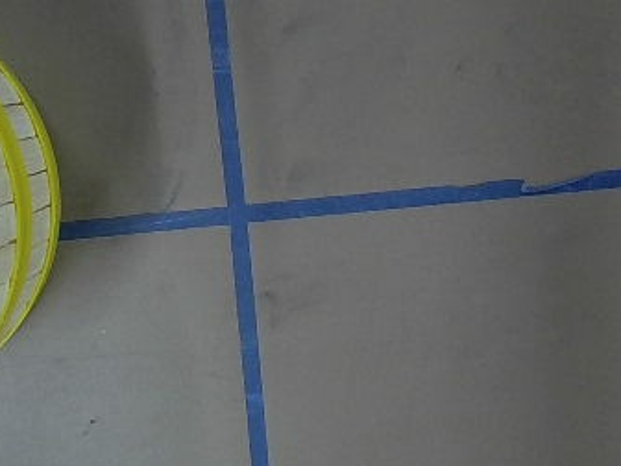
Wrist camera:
* **pixel (x=450, y=283) / pixel (x=318, y=402) distance (centimetres):** 9.8
* **range to pixel (x=620, y=222) (centimetres):** 47.1
* **viewer distance to pixel (x=320, y=91) (centimetres):** 45.3
* **pixel (x=318, y=402) distance to camera (centimetres):** 47.9
* **pixel (x=450, y=283) depth estimate (centimetres):** 47.2
* **pixel (x=241, y=158) distance to camera (centimetres):** 45.6
* **estimated depth of pixel (x=322, y=198) (centimetres):** 46.2
* **direct distance pixel (x=620, y=222)–pixel (x=322, y=198) (centimetres):** 16.0
